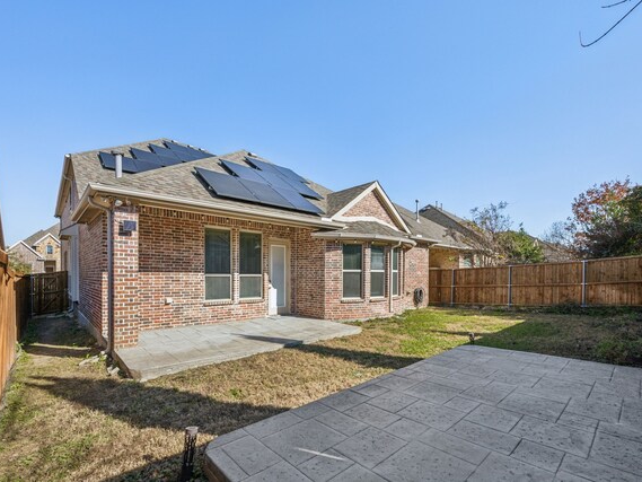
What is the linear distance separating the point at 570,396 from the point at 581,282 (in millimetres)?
10992

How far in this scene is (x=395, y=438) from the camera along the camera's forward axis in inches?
103

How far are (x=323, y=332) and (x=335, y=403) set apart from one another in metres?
4.25

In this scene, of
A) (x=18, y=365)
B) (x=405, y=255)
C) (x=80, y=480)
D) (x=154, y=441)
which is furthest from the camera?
(x=405, y=255)

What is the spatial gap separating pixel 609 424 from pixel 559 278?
11.8m

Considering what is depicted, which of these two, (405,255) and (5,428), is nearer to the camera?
(5,428)

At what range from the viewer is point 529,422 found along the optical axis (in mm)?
2928

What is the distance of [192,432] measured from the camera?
7.78 ft

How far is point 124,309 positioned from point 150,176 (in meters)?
3.20

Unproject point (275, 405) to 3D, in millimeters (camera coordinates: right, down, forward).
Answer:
(-572, 2066, 3791)

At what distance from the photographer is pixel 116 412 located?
12.0ft

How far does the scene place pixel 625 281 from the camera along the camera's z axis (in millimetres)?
10972

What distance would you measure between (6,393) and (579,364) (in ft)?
28.6

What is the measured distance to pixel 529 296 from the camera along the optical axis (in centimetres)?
1306

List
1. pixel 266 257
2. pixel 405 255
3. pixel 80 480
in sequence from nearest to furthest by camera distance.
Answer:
1. pixel 80 480
2. pixel 266 257
3. pixel 405 255

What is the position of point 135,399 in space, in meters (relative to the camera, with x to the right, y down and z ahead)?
(-2.51, 2.13, 4.05)

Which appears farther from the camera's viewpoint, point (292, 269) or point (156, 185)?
point (292, 269)

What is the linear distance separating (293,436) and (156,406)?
2.22m

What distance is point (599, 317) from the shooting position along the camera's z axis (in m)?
10.3

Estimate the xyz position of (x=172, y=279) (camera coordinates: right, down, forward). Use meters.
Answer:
(-3.71, 0.95, 7.47)

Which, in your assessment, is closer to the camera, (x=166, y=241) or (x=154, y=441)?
(x=154, y=441)

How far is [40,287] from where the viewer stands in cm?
1239

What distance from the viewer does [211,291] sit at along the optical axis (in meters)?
8.13
